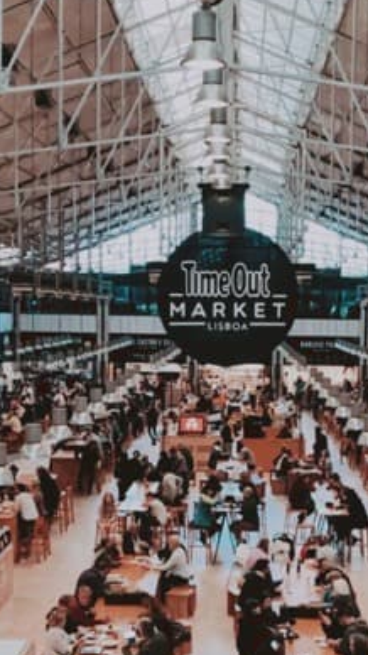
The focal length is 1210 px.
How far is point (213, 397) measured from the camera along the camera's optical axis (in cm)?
3904

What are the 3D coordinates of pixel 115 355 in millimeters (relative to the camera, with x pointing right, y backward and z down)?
(-2727, -48583, 1129)

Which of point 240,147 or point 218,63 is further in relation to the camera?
point 240,147

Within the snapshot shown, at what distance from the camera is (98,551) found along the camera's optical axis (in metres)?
16.0

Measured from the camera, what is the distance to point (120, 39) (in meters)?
19.9

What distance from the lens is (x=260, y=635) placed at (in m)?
11.3

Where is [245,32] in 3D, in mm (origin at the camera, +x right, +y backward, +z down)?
(1088, -21837, -5140)

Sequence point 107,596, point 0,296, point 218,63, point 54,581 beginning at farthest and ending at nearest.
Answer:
1. point 0,296
2. point 54,581
3. point 107,596
4. point 218,63

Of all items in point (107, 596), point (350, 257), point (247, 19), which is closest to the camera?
point (107, 596)

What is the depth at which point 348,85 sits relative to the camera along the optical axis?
1283 cm

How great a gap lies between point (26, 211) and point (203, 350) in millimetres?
24841

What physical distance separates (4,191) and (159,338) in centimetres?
2971

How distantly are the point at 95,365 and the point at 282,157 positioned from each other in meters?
11.9

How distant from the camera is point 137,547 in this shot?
16835 millimetres

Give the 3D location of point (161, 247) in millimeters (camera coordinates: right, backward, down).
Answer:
(-850, -46039, -2979)

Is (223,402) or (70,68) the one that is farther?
(223,402)

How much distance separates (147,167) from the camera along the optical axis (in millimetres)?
34976

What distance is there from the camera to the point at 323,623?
12647 mm

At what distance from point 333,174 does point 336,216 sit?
13.7 meters

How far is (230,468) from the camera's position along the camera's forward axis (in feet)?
80.0

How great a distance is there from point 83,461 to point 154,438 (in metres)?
8.26

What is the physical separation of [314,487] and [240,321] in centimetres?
1492

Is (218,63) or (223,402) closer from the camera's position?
(218,63)
